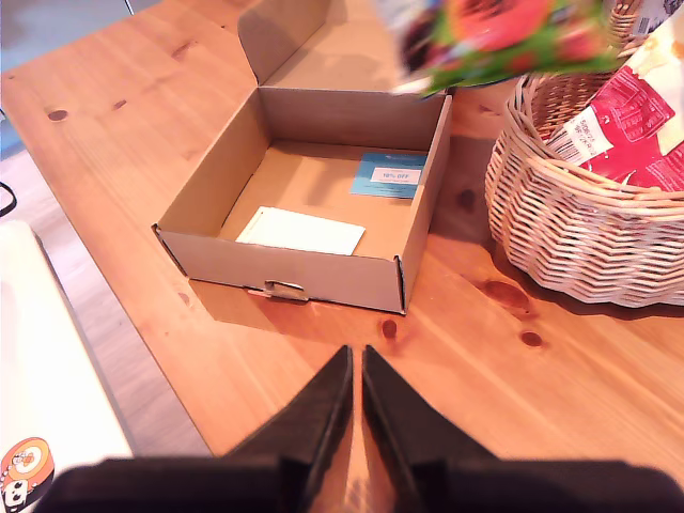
Give the depth of the point at (667, 301) relative to the camera.
=> 0.327 m
Give the depth of the point at (657, 305) relative to the camera.
=> 0.353 m
Give the depth of the point at (258, 237) relative to the camera.
=> 0.445 m
Give the depth of the point at (659, 429) relative to the camera.
=> 0.300 m
